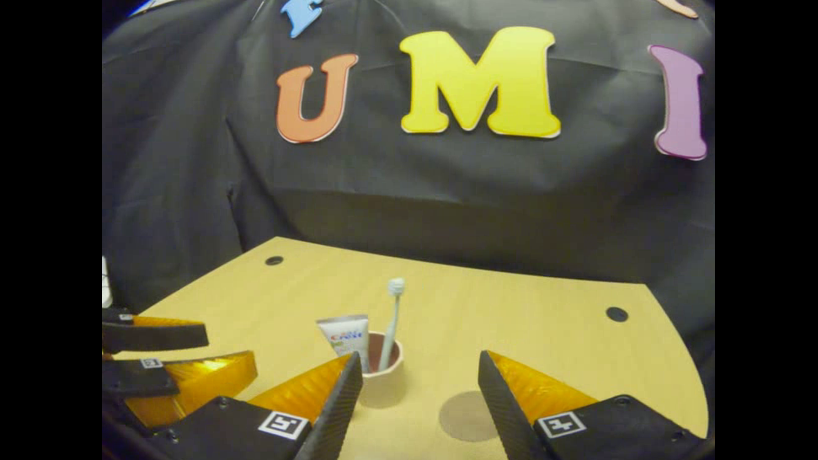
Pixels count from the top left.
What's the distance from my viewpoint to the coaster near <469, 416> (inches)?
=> 9.9 inches
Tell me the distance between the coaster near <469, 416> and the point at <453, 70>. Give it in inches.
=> 27.2 inches
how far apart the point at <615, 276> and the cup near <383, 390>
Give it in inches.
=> 23.0 inches
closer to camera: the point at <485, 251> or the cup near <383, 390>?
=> the cup near <383, 390>
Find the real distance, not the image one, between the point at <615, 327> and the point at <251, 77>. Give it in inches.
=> 51.1 inches
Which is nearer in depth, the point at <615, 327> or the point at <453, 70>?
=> the point at <615, 327>
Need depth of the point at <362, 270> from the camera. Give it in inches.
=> 24.7 inches
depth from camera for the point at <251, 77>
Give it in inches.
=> 27.0 inches
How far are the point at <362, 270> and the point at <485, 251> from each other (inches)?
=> 11.5 inches
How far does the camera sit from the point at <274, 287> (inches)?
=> 21.1 inches
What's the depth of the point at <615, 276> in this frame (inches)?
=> 19.6 inches
